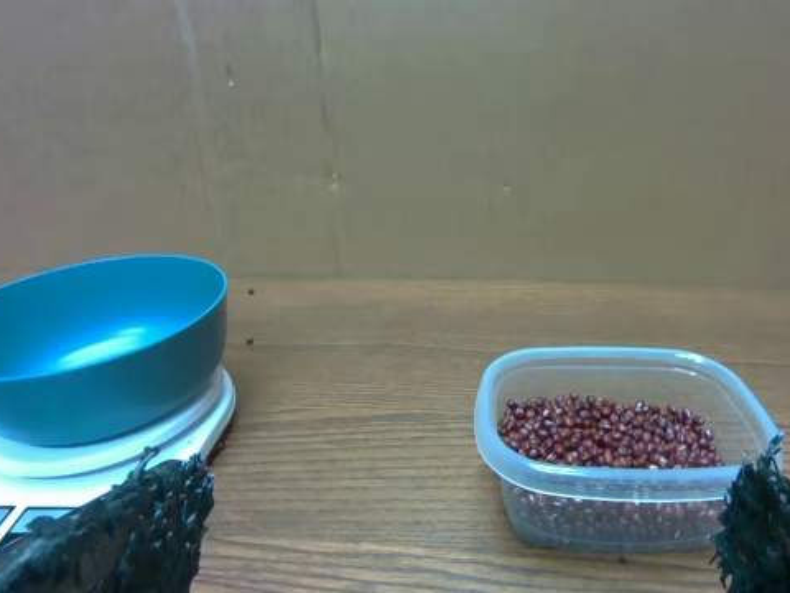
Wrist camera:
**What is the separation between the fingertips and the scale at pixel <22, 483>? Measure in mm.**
Around 344 millimeters.

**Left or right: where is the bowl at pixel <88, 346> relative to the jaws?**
Left.

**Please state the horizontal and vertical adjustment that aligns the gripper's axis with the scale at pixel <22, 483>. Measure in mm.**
Left: 262 millimeters / down: 156 millimeters.

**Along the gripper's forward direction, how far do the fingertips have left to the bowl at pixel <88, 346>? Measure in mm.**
Around 273 millimeters.

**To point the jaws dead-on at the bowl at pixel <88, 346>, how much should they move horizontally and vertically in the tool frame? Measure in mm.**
Left: 293 millimeters / down: 131 millimeters.

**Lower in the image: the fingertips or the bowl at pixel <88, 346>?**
The fingertips.

